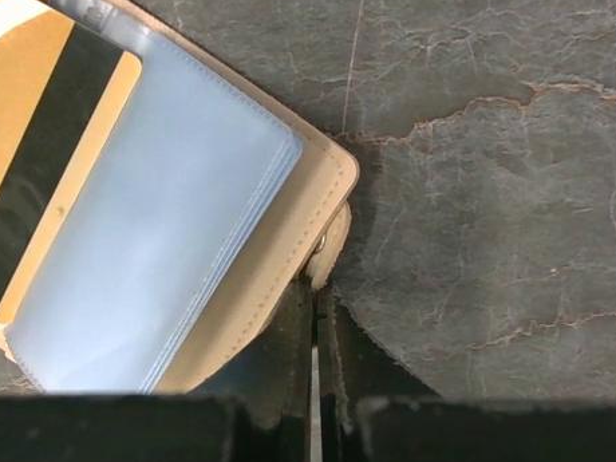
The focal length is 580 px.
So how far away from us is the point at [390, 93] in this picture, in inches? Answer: Close to 5.6 inches.
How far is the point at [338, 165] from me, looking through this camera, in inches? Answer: 5.6 inches.
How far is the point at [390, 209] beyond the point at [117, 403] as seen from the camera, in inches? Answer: 4.4 inches more distance.
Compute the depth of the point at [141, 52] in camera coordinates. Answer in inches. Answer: Approximately 5.7 inches.
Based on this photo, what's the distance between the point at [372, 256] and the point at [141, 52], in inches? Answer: It comes to 3.0 inches.
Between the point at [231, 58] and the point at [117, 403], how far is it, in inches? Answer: Roughly 4.9 inches.
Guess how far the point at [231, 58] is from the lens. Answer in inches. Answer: Depth: 5.7 inches.
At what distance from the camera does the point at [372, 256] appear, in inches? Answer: The camera is 5.9 inches from the point at [372, 256].
